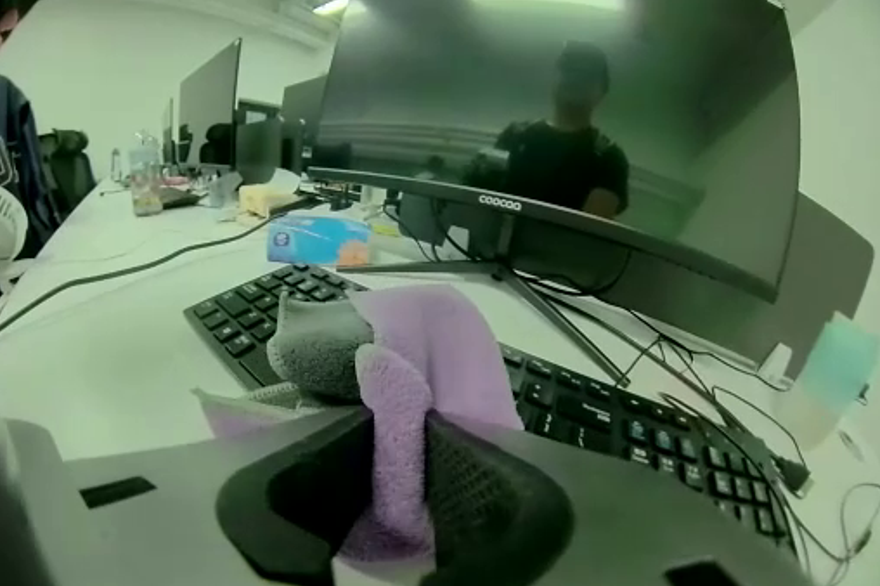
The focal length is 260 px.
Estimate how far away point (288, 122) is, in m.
0.672
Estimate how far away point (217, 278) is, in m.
0.270
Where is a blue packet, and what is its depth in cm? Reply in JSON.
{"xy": [314, 241], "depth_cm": 33.5}
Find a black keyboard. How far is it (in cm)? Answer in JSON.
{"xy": [619, 432], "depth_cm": 10.8}
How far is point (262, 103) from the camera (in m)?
3.546
